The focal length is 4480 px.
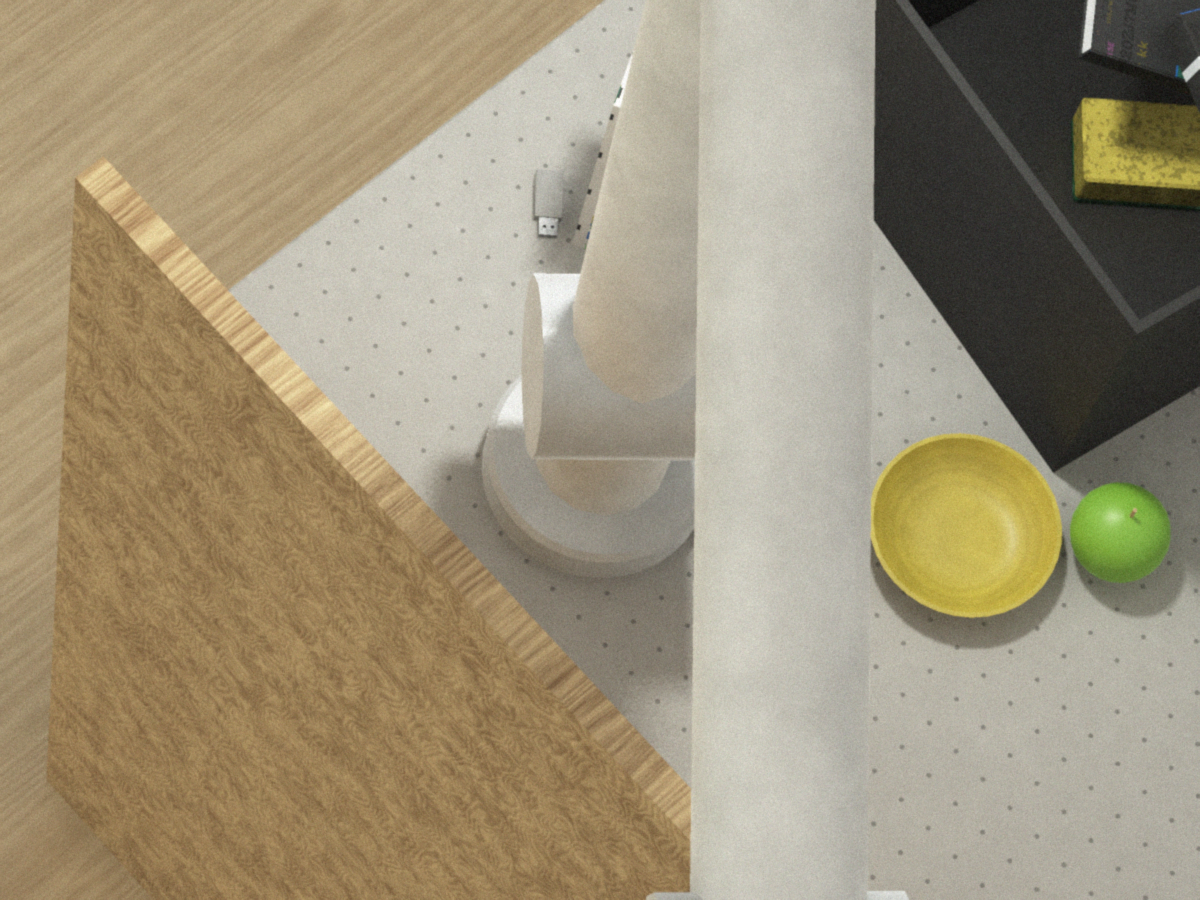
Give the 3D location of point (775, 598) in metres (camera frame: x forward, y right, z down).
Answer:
(2.025, 0.079, 0.067)

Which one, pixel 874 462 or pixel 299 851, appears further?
pixel 299 851

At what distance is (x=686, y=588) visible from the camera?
8.981ft

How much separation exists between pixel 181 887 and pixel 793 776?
1375 mm

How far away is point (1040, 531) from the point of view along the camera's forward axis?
9.073ft

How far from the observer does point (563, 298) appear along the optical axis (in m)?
2.562

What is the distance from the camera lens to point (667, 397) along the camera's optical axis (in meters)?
2.556

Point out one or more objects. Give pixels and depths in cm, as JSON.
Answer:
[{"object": "USB stick", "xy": [548, 201], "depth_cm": 281.4}]

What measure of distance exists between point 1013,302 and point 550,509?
1.011 ft

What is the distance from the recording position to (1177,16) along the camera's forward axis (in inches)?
106.65

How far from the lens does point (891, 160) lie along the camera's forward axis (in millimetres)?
2777

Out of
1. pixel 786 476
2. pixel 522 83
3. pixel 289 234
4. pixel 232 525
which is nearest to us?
pixel 786 476

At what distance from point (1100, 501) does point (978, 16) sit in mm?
361

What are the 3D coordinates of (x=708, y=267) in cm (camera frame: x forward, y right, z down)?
(206.0, 5.0, -8.4)

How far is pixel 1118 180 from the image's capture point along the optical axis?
2.838 meters

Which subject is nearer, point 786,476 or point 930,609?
point 786,476

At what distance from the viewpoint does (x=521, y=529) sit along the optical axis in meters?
2.706

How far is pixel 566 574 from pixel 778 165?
726 mm
